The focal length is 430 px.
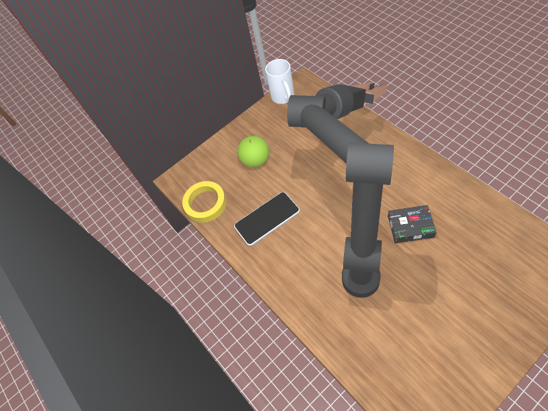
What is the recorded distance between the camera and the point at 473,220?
0.965m

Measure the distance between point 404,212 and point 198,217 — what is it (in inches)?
18.98

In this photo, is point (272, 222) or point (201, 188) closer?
point (272, 222)

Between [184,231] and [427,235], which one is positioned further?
[184,231]

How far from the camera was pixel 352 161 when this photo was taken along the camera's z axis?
0.637 meters

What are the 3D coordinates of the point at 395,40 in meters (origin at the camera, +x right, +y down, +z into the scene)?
(0.634, -0.859, 2.250)

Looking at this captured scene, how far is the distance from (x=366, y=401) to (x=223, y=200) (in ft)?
1.785

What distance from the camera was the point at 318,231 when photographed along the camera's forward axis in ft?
3.308

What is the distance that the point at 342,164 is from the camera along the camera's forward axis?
109.4 centimetres

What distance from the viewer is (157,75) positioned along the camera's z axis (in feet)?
4.241

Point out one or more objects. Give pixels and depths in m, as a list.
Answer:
- box (412, 224): 0.952 m
- mug (279, 82): 1.159 m
- phone (266, 218): 1.036 m

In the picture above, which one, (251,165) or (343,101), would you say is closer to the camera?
(343,101)

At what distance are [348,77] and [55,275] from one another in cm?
188.9

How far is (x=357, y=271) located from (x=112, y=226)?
1.397 metres

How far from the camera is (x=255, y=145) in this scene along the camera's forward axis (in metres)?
1.072

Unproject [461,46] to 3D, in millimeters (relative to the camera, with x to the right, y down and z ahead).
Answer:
(939, -798, 2162)

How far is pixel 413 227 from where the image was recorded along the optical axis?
94.8 centimetres

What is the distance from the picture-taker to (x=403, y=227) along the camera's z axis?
95.2cm
